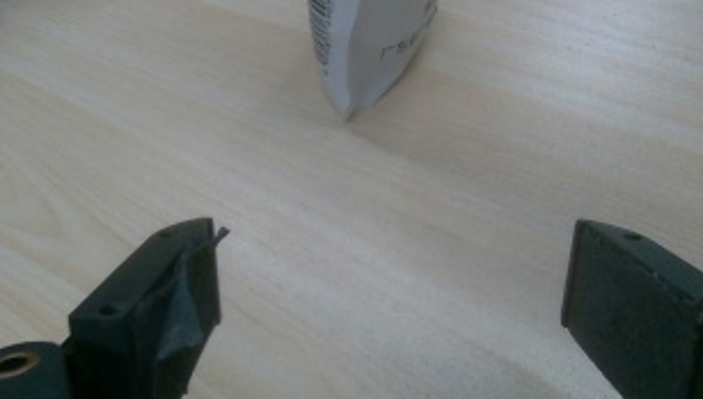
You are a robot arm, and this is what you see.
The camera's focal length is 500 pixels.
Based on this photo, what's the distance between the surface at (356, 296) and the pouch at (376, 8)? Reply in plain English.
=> Straight-line distance, the surface at (356, 296) to the pouch at (376, 8): 90 mm.
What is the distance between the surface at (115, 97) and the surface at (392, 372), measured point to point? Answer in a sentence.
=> The real-world distance between the surface at (115, 97) and the surface at (392, 372) is approximately 172 mm.
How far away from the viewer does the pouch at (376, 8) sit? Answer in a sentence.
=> The pouch at (376, 8) appears at a camera distance of 159 mm.
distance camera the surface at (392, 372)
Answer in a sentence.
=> From where the picture was taken, the surface at (392, 372) is about 135 mm away.
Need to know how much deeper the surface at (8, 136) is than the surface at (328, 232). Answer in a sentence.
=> Compared with the surface at (328, 232), the surface at (8, 136) is farther from the lens by 53 mm.
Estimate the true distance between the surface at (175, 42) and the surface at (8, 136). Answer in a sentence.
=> The surface at (175, 42) and the surface at (8, 136) are 85 mm apart.
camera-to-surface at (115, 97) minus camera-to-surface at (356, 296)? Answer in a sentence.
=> The surface at (115, 97) is farther from the camera than the surface at (356, 296) by 72 mm.
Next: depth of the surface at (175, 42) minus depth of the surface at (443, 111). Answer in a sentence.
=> The extra depth of the surface at (175, 42) over the surface at (443, 111) is 50 mm.
